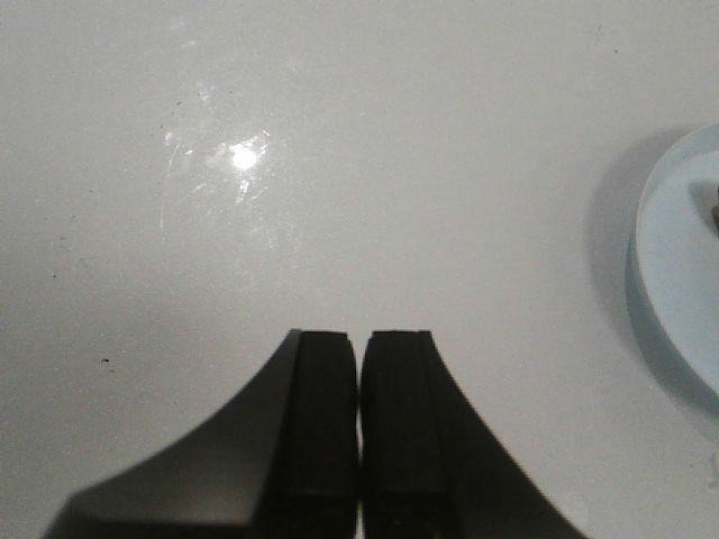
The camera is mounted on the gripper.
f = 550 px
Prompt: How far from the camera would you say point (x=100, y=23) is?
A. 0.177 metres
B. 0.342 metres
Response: B. 0.342 metres

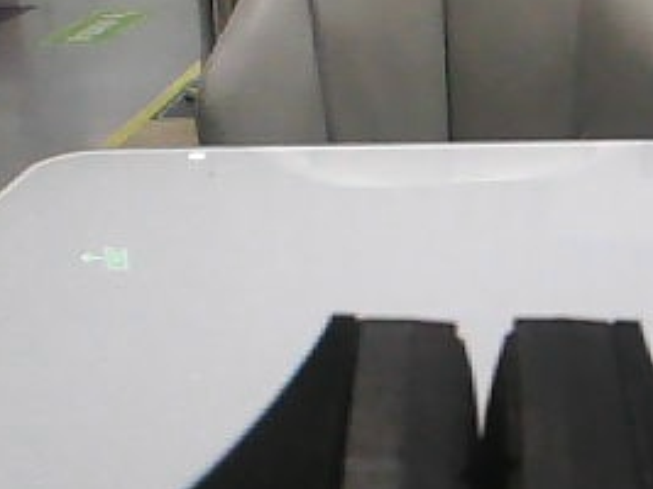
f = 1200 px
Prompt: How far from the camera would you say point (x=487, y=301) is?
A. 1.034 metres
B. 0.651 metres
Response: B. 0.651 metres

